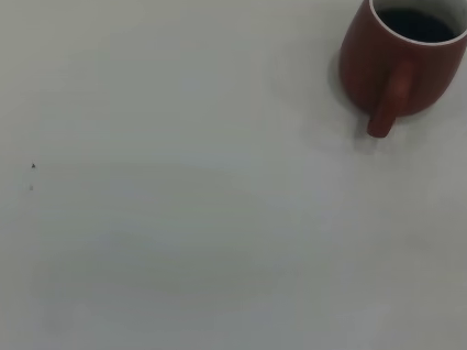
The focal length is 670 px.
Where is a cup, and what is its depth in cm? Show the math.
Position in the image: (407, 50)
Edge pixels: (348, 27), (452, 80)
Apparent size = √((452 − 348)² + (80 − 27)²) = 117 px
True size ≈ 9.2 cm
Distance from the camera = focal length × true size / apparent size = 670 × 9.2 / 117 = 52.7 cm
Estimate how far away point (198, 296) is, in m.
0.501
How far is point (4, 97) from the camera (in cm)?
57.4
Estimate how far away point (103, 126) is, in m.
0.564
